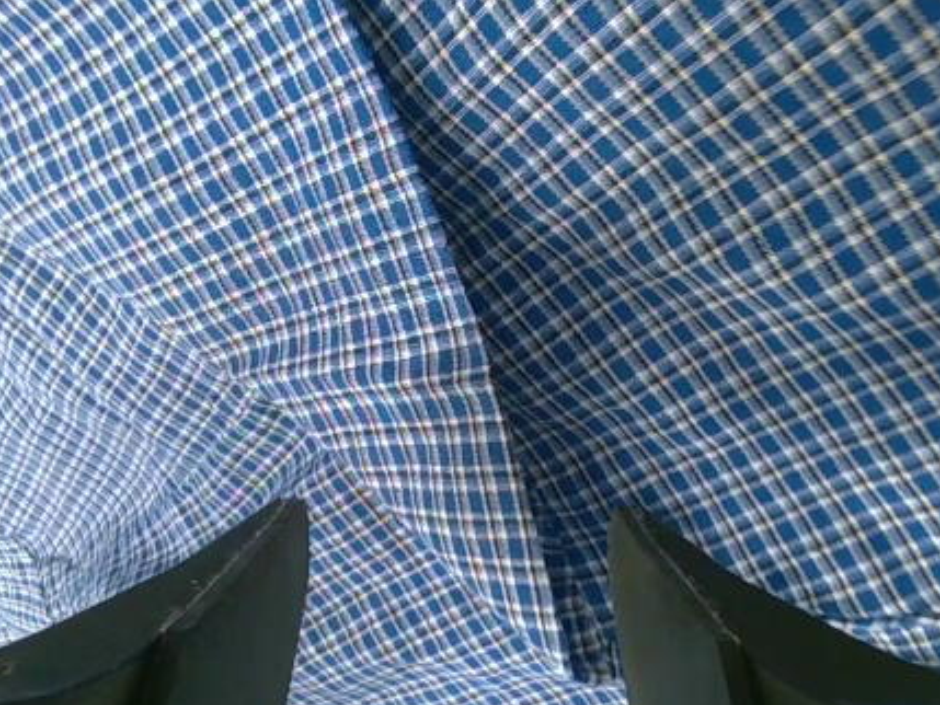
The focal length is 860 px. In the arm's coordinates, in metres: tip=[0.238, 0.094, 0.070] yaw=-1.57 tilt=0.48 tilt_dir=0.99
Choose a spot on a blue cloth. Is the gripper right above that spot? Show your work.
Blue cloth: at (470, 222)
Where the gripper would land: (510, 436)
Error right in the picture ≈ -0.016 m
Error up in the picture ≈ 0.036 m
Picture right, in the arm's axes = (cos(yaw), sin(yaw)) = (cos(-1.57), sin(-1.57)) = (0.001, -1.000)
Picture up, in the arm's axes = (-sin(yaw), cos(yaw)) = (1.000, 0.001)
Move = error right * picture right + error up * picture up = -0.016 * (0.001, -1.000) + 0.036 * (1.000, 0.001) = (0.036, 0.016) m
New position = tip + move = (0.238, 0.094) + (0.036, 0.016) = (0.274, 0.110) m
Length of the move = sqrt(0.036^2 + 0.016^2) = 0.039 m
Lined up (within 0.02 m)? 0.039 >= 0.02, so no
